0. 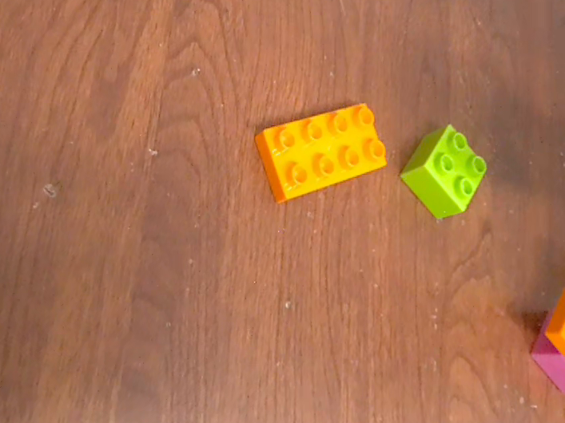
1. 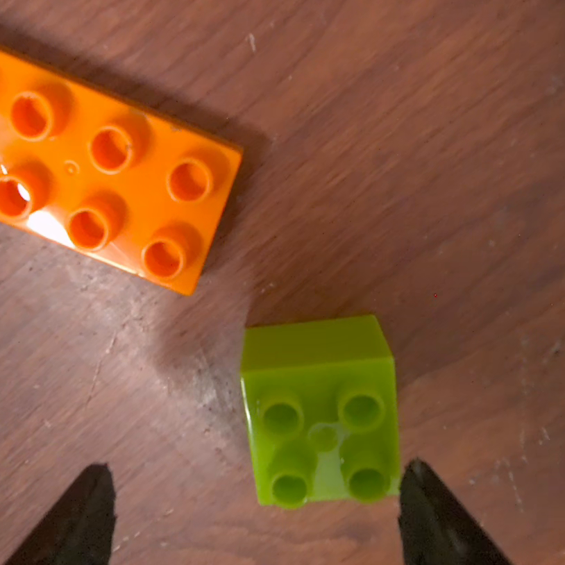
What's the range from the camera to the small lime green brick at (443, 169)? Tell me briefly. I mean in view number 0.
The camera is 27.4 centimeters from the small lime green brick at (443, 169).
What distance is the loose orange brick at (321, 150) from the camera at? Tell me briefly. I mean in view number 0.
Around 26.1 centimeters.
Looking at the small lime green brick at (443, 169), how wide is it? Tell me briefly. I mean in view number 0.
Looks like 4.2 centimeters.
